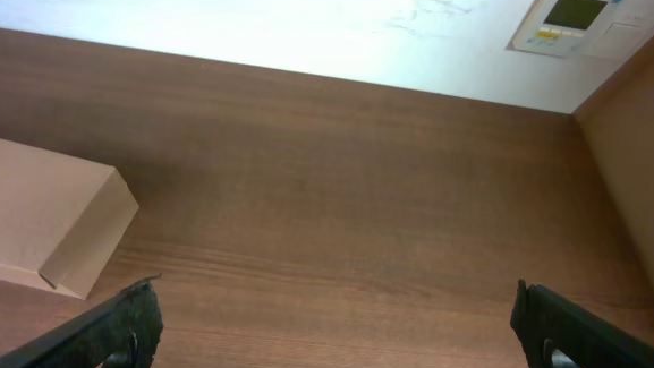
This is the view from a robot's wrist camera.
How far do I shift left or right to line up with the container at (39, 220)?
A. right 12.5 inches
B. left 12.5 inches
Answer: B
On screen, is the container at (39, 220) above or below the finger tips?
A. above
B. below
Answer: A
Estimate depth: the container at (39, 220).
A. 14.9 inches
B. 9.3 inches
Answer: A
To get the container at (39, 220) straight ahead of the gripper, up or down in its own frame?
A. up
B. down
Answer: B
